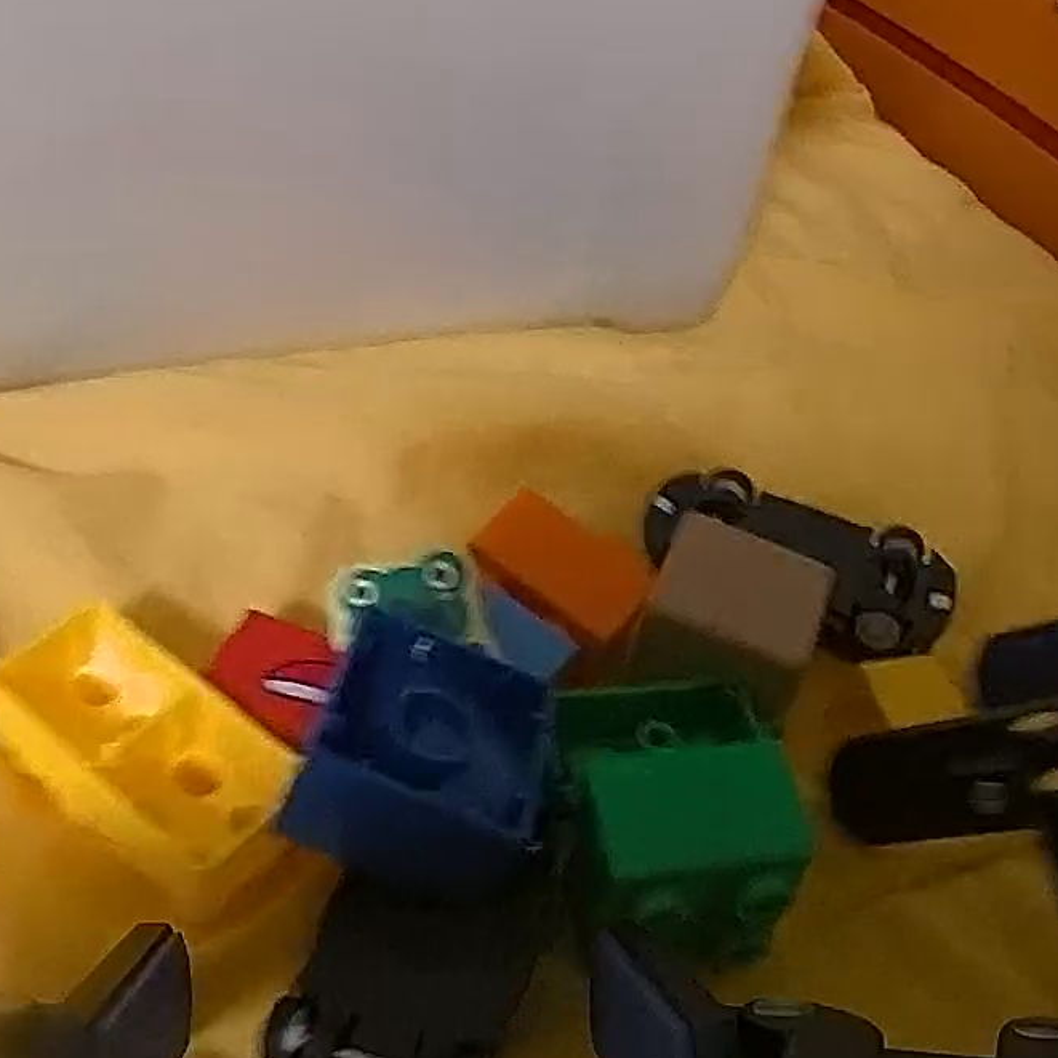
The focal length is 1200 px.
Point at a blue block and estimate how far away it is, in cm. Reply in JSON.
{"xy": [429, 754], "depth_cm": 16.7}
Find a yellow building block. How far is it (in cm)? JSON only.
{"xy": [117, 732], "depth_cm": 18.4}
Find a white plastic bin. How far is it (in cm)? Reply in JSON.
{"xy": [127, 39], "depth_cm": 20.0}
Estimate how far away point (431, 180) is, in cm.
25.0
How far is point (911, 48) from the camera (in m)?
0.42
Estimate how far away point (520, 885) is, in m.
0.17
